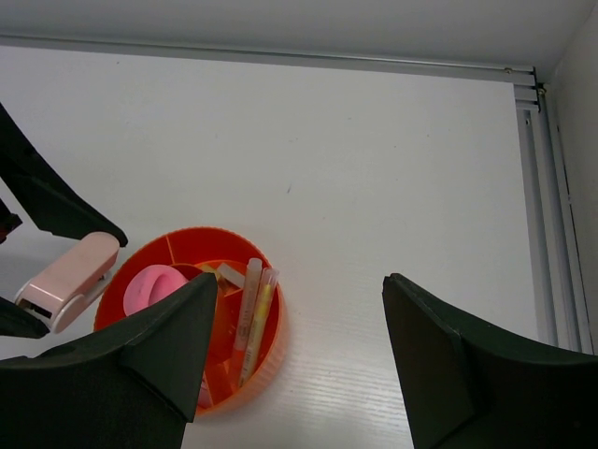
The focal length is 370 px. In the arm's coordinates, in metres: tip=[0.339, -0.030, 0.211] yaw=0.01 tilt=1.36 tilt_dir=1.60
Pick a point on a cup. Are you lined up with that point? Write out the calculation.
Cup: at (277, 323)
Spot straight below the gripper: (321, 367)
Offset right in the picture ≈ -0.028 m
Offset up in the picture ≈ 0.018 m
Picture right, in the arm's axes = (cos(yaw), sin(yaw)) = (cos(0.01), sin(0.01)) = (1.000, 0.010)
Picture up, in the arm's axes = (-sin(yaw), cos(yaw)) = (-0.010, 1.000)
Move = offset right × picture right + offset up × picture up = -0.028 × (1.000, 0.010) + 0.018 × (-0.010, 1.000) = (-0.028, 0.018) m
Target = tip + move = (0.339, -0.030) + (-0.028, 0.018) = (0.311, -0.012) m
Length of the move = √((-0.028)² + 0.018²) = 0.033 m
Lined up (within 0.02 m)? 0.033 ≥ 0.02, so no
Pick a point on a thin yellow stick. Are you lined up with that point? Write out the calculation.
Thin yellow stick: at (261, 312)
Spot straight below the gripper: (321, 367)
Offset right in the picture ≈ -0.043 m
Offset up in the picture ≈ 0.028 m
Picture right, in the arm's axes = (cos(yaw), sin(yaw)) = (cos(0.01), sin(0.01)) = (1.000, 0.010)
Picture up, in the arm's axes = (-sin(yaw), cos(yaw)) = (-0.010, 1.000)
Move = offset right × picture right + offset up × picture up = -0.043 × (1.000, 0.010) + 0.028 × (-0.010, 1.000) = (-0.043, 0.028) m
Target = tip + move = (0.339, -0.030) + (-0.043, 0.028) = (0.296, -0.002) m
Length of the move = √((-0.043)² + 0.028²) = 0.051 m
Lined up (within 0.02 m)? 0.051 ≥ 0.02, so no
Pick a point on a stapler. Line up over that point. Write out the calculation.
Stapler: at (65, 282)
Spot straight below the gripper: (321, 367)
Offset right in the picture ≈ -0.140 m
Offset up in the picture ≈ 0.022 m
Picture right, in the arm's axes = (cos(yaw), sin(yaw)) = (cos(0.01), sin(0.01)) = (1.000, 0.010)
Picture up, in the arm's axes = (-sin(yaw), cos(yaw)) = (-0.010, 1.000)
Move = offset right × picture right + offset up × picture up = -0.140 × (1.000, 0.010) + 0.022 × (-0.010, 1.000) = (-0.140, 0.021) m
Target = tip + move = (0.339, -0.030) + (-0.140, 0.021) = (0.199, -0.009) m
Length of the move = √((-0.140)² + 0.021²) = 0.142 m
Already lined up (within 0.02 m)? 0.142 ≥ 0.02, so no
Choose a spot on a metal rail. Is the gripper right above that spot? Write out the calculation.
Metal rail: at (552, 187)
Spot straight below the gripper: (321, 367)
Offset right in the picture ≈ 0.287 m
Offset up in the picture ≈ 0.204 m
Picture right, in the arm's axes = (cos(yaw), sin(yaw)) = (cos(0.01), sin(0.01)) = (1.000, 0.010)
Picture up, in the arm's axes = (-sin(yaw), cos(yaw)) = (-0.010, 1.000)
Move = offset right × picture right + offset up × picture up = 0.287 × (1.000, 0.010) + 0.204 × (-0.010, 1.000) = (0.285, 0.207) m
Target = tip + move = (0.339, -0.030) + (0.285, 0.207) = (0.624, 0.177) m
Length of the move = √(0.285² + 0.207²) = 0.352 m
Lined up (within 0.02 m)? 0.352 ≥ 0.02, so no
